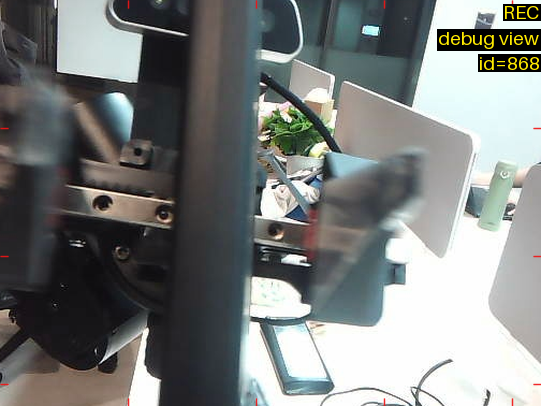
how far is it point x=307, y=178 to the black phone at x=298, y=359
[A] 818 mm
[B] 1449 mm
[A]
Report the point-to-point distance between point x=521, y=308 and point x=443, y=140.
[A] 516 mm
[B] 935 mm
[A]
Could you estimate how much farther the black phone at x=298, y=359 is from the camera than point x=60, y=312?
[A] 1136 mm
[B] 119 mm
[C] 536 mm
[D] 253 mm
[C]
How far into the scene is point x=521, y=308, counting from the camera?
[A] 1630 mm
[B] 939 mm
[B]
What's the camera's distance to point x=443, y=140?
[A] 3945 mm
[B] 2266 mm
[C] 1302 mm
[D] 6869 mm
[C]
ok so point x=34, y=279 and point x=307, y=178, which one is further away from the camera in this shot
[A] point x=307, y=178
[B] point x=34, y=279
[A]
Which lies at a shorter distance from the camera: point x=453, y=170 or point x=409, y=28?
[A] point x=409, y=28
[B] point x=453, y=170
[B]
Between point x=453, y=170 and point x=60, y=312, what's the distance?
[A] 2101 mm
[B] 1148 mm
[B]
